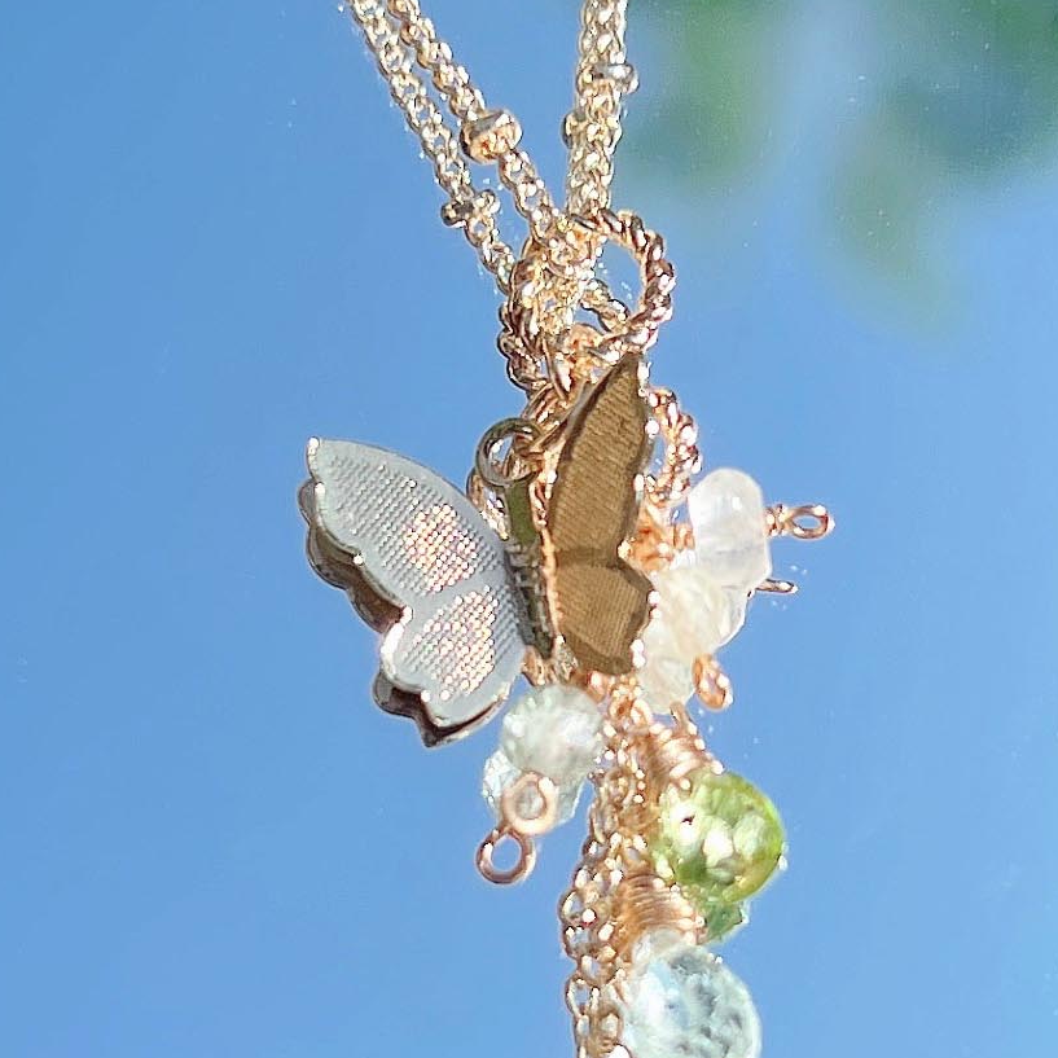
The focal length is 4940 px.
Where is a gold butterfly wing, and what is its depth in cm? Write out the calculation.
Position in the image: (598, 523)
Edge pixels: (589, 672), (610, 365)
Apparent span = sqrt((610 - 589)^2 + (672 - 365)^2) = 308 px
Real span ≈ 1.1 cm
Distance = focal length * real span / apparent span = 4940 * 1.1 / 308 = 17.6 cm
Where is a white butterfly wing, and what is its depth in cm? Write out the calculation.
Position in the image: (417, 583)
Edge pixels: (333, 437), (491, 711)
Apparent span = sqrt((491 - 333)^2 + (711 - 437)^2) = 316 px
Real span ≈ 1.1 cm
Distance = focal length * real span / apparent span = 4940 * 1.1 / 316 = 17.2 cm
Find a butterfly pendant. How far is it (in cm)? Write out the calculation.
Position in the image: (488, 565)
Edge pixels: (360, 609), (637, 499)
Apparent span = sqrt((637 - 360)^2 + (609 - 499)^2) = 298 px
Real span ≈ 1.0 cm
Distance = focal length * real span / apparent span = 4940 * 1.0 / 298 = 16.6 cm
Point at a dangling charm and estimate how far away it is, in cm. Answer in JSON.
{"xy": [596, 738], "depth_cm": 17.1}
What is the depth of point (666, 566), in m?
0.174
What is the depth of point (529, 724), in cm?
17.0
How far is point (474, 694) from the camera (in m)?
0.169
